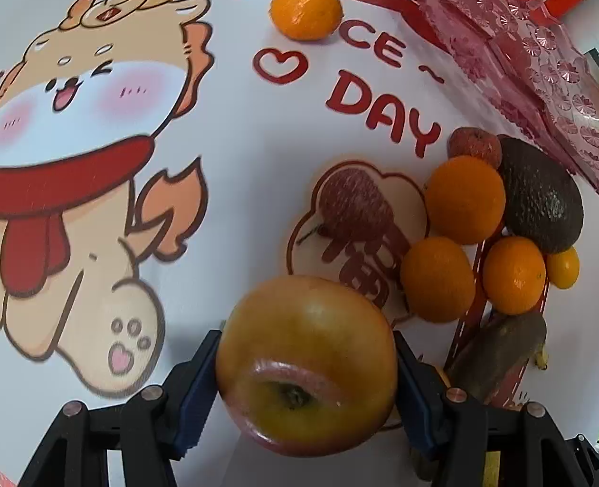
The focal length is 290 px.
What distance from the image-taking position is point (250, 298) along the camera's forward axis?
89 mm

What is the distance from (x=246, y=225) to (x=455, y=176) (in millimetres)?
99

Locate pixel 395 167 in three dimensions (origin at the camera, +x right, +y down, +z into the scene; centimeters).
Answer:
(5.1, -4.1, 14.7)

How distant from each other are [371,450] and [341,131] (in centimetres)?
17.5

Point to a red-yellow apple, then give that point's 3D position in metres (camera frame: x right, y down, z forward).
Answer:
[306,366], at (0.002, 0.033, 0.073)

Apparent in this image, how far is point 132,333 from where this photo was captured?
0.114 m

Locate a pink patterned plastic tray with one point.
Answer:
(516, 45)

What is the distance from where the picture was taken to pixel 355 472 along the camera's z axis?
12.8 centimetres

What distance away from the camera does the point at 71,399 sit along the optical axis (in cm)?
10.1

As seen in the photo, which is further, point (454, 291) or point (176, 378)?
point (454, 291)

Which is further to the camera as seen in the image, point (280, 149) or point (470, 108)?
point (470, 108)

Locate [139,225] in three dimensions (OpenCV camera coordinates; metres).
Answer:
(-0.073, -0.009, 0.119)

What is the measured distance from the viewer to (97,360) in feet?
0.356

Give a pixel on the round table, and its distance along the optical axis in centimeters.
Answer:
(231, 206), 12.9 centimeters

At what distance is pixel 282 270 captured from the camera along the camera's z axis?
0.131m

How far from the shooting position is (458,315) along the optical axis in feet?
0.385

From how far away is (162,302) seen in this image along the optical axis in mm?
119

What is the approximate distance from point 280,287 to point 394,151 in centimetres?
10.5

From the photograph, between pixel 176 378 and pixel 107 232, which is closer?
pixel 176 378

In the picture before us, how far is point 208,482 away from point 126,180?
0.161 metres
